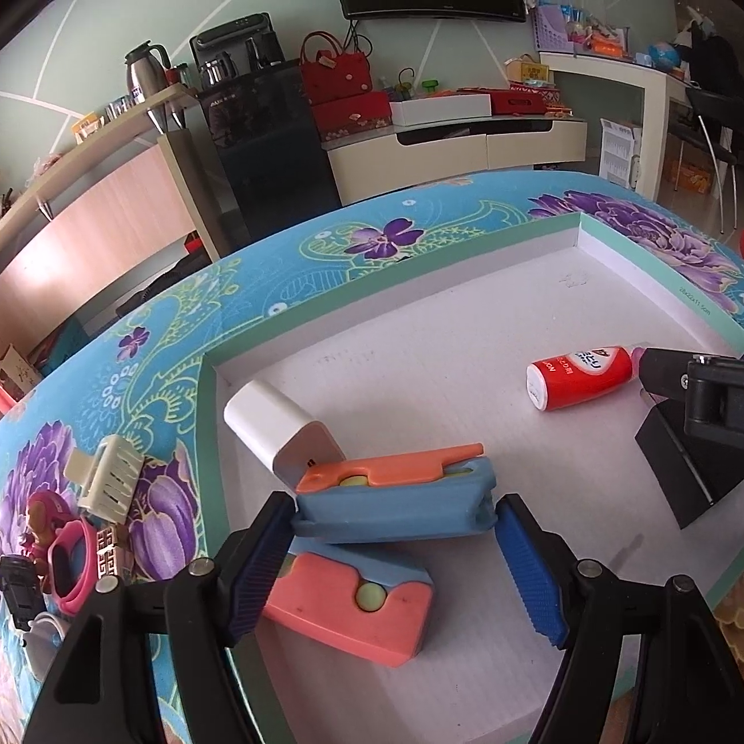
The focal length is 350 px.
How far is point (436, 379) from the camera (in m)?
0.180
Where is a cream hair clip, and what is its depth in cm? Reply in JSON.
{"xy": [108, 478], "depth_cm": 15.4}
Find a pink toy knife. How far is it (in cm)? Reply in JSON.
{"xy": [352, 607], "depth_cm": 10.4}
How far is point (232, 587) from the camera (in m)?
0.068
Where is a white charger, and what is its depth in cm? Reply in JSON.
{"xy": [283, 430], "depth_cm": 12.6}
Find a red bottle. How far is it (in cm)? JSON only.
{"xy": [581, 378], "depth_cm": 14.0}
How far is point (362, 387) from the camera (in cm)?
18.6
